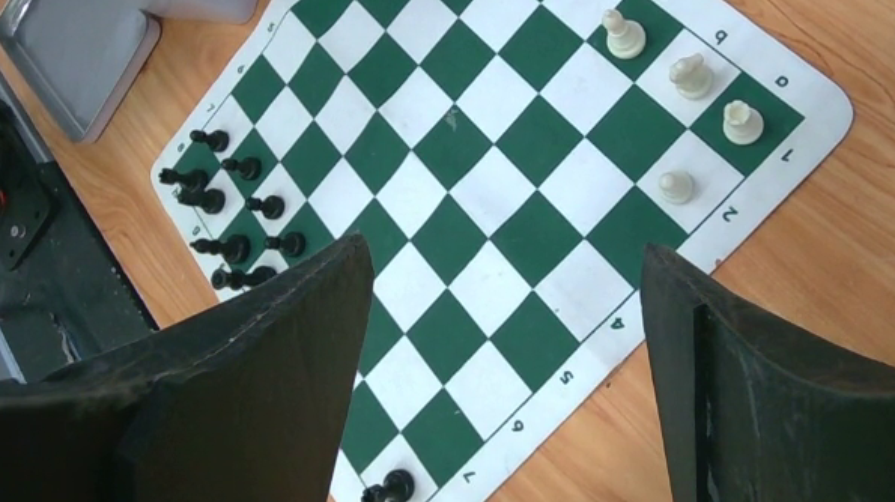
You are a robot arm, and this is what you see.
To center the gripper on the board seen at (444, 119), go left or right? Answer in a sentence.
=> From the hand's current position, the board seen at (444, 119) is to the left.
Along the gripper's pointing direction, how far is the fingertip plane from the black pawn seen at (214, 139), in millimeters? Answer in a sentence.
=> The fingertips would draw even with the black pawn seen at (214, 139) after a forward move of 218 millimeters.
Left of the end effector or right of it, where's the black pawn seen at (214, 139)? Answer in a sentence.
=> To line up with the black pawn seen at (214, 139), the gripper must shift left.
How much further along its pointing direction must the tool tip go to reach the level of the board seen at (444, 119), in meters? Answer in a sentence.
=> Ignoring sideways offset, the board seen at (444, 119) is ahead of the fingertips along the gripper's axis by 0.181 meters.
